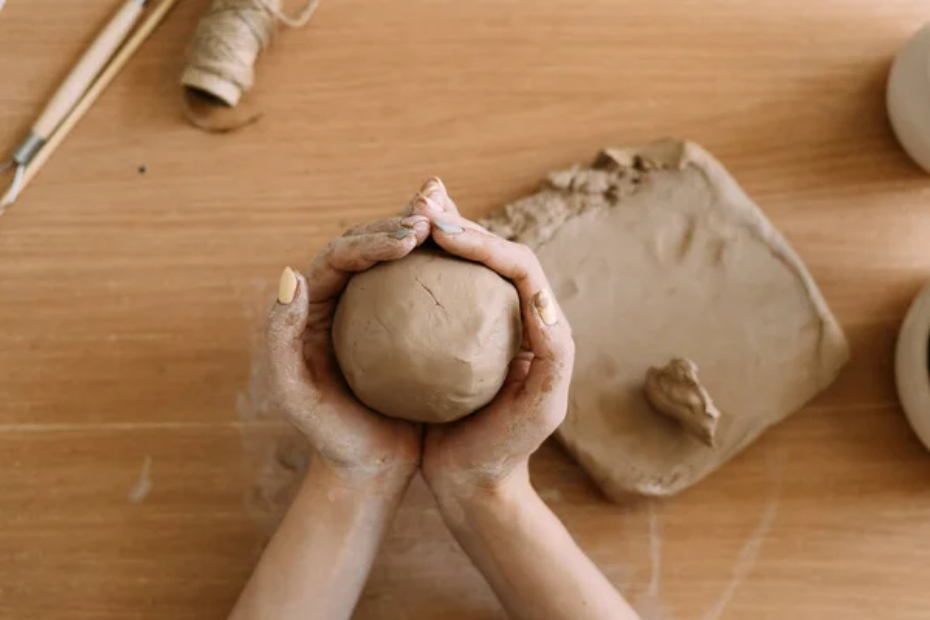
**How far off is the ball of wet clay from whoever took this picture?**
60cm

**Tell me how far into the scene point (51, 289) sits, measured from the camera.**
81cm

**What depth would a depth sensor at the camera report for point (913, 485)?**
77cm

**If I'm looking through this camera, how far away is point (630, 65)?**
84cm

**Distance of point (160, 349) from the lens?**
79cm

